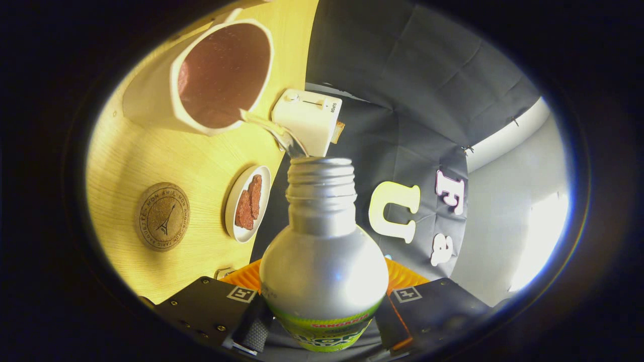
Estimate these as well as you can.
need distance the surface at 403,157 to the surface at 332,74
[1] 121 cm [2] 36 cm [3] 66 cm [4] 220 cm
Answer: 3
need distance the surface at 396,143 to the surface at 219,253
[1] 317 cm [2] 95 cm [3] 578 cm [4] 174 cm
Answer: 2
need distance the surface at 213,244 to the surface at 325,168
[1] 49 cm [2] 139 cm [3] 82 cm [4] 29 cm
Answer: 4
